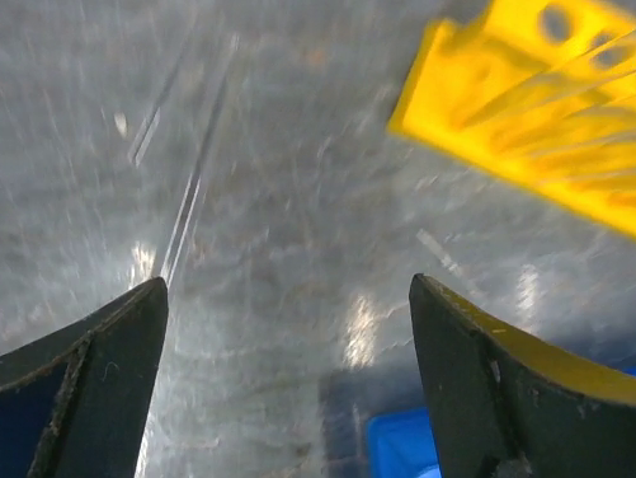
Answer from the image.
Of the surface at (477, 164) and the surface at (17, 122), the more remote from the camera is the surface at (477, 164).
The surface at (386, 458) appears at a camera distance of 11.7 in.
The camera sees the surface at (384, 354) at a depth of 13.0 in.
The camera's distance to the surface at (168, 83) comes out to 11.7 in.
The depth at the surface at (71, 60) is 11.2 in.
